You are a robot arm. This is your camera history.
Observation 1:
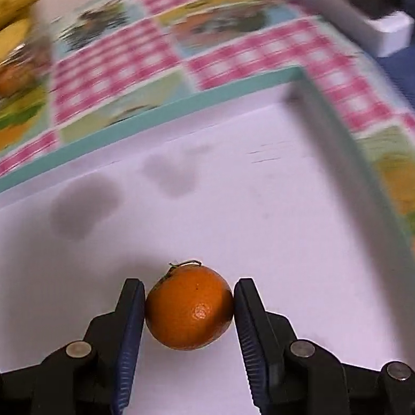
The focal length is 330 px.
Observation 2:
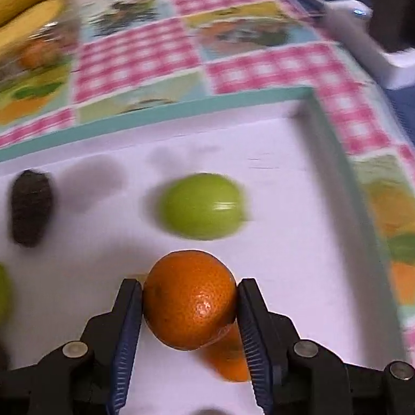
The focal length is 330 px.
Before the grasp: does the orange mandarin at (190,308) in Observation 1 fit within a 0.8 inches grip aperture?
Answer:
no
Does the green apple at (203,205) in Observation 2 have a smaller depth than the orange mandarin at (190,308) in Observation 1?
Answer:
no
